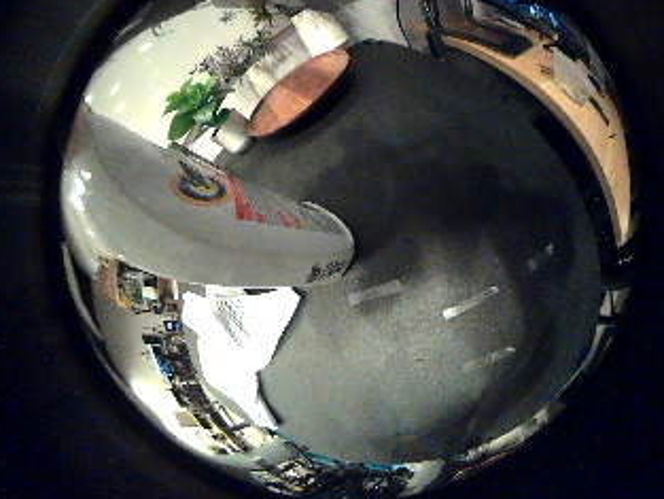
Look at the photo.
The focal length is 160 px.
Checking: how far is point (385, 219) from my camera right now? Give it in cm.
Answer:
Approximately 14.3 centimetres.
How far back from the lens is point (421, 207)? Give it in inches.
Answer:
The camera is 5.0 inches from point (421, 207).
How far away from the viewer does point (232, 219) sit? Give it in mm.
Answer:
About 56 millimetres from the camera.
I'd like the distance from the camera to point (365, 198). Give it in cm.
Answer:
About 15.5 centimetres from the camera.
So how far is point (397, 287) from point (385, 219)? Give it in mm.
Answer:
My estimate is 63 millimetres.
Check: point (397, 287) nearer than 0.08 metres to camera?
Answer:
No
